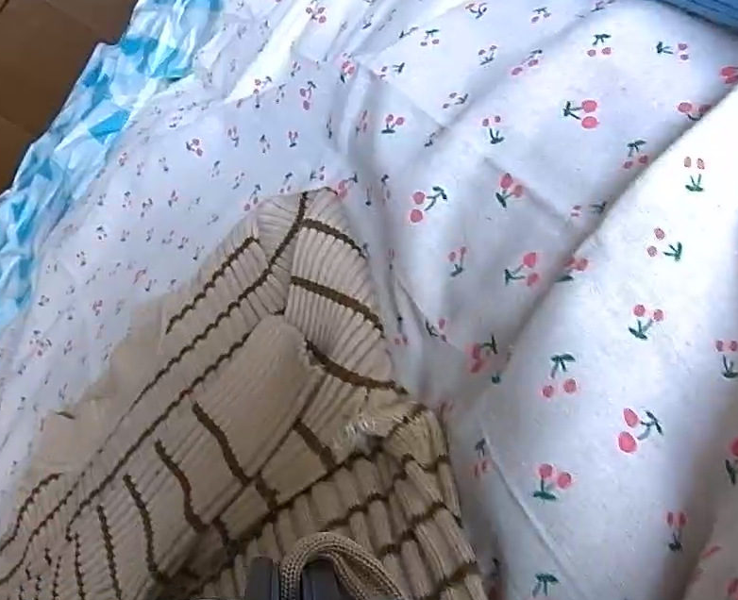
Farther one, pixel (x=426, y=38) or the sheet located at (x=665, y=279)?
pixel (x=426, y=38)

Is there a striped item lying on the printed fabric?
Yes, a striped item is lying on the printed fabric.

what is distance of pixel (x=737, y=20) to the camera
227mm

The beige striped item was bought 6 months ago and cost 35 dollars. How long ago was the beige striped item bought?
It was bought 6 months ago.

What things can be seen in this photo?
Striped ribbed knit garment, cherry-print sheet, blue and white patterned fabric, part of the gripper

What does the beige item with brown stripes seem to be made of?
It seems to be made of ribbed knit fabric.

